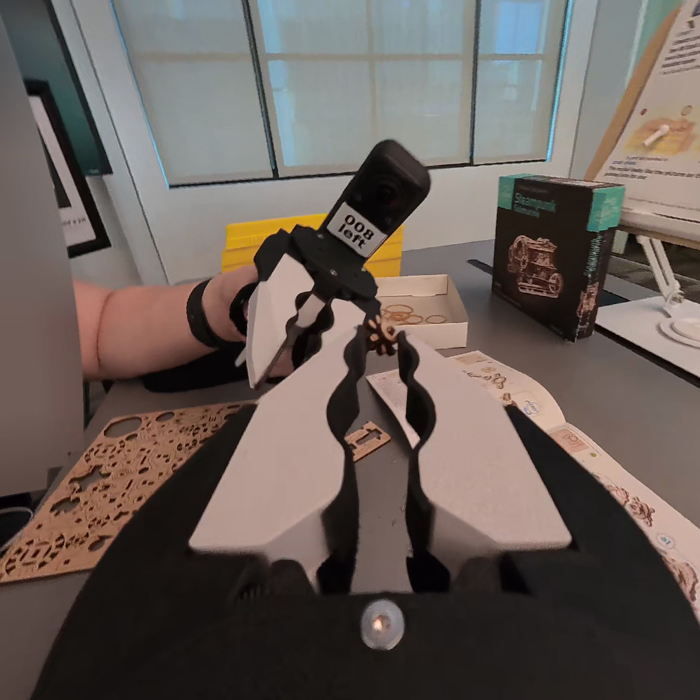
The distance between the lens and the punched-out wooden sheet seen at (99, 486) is 314 millimetres.
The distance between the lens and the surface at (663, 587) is 52 millimetres.
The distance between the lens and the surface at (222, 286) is 350 millimetres.
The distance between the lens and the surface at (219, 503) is 72 millimetres.
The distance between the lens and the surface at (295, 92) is 2631 millimetres.
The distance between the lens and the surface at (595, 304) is 414 millimetres.
